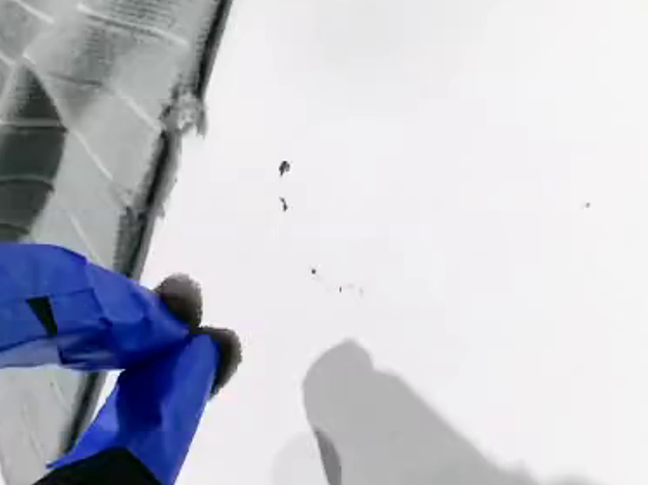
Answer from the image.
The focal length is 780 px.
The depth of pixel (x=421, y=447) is 0.128 m.
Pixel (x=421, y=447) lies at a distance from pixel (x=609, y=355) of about 0.036 m.
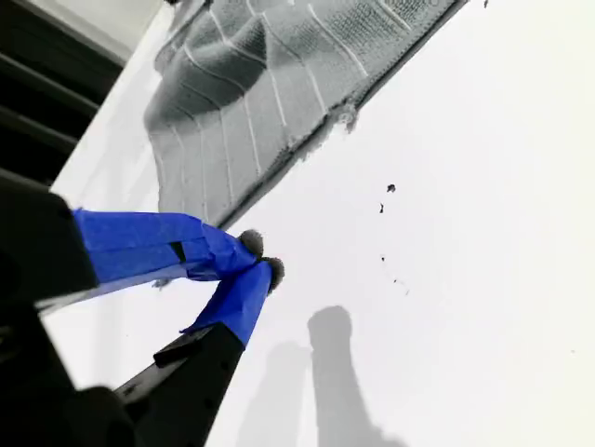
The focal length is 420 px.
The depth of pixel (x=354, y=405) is 0.134 m.
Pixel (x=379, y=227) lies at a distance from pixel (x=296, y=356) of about 0.059 m.
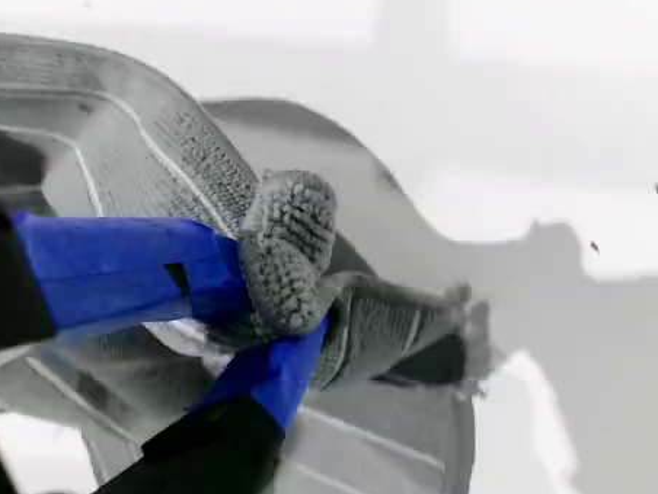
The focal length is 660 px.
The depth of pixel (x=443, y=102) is 0.198 m.
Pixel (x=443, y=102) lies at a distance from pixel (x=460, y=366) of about 0.083 m.
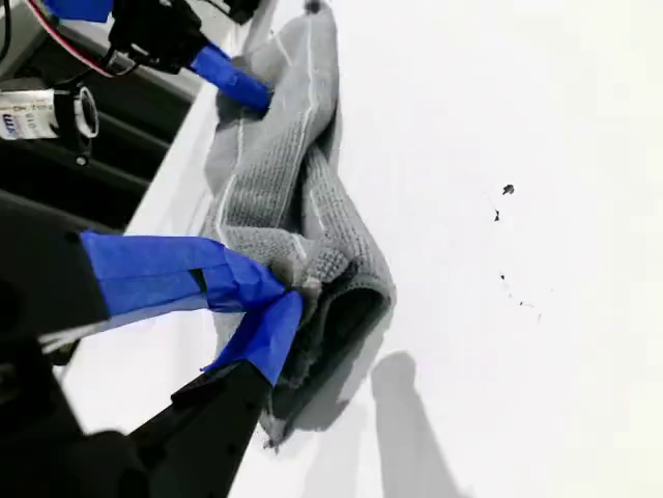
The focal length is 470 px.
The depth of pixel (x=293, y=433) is 0.188 m.
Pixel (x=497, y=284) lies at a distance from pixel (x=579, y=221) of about 0.027 m.
